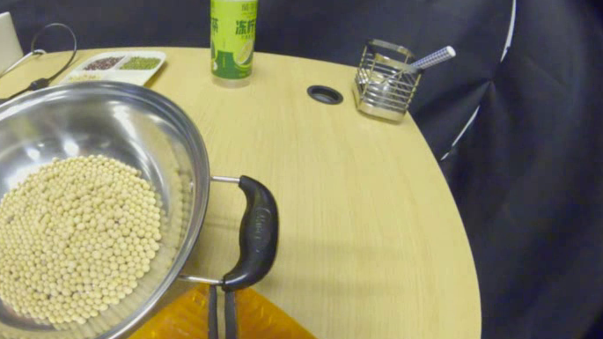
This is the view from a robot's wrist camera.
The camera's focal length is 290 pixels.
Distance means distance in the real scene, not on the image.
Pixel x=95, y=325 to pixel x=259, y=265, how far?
4.5 inches
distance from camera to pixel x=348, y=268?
8.4 inches
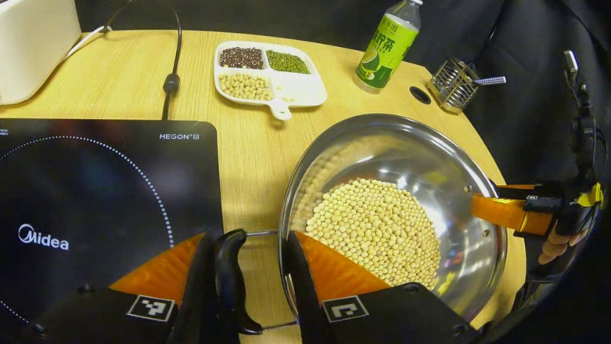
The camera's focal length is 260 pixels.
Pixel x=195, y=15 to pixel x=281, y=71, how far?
11.1 inches
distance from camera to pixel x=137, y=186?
5.7 inches
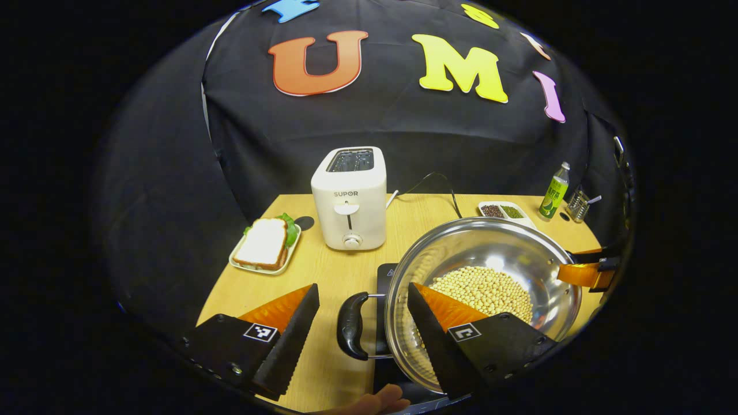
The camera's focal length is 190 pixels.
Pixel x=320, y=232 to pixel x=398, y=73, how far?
20.8 inches
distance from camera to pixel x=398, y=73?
15.0 inches
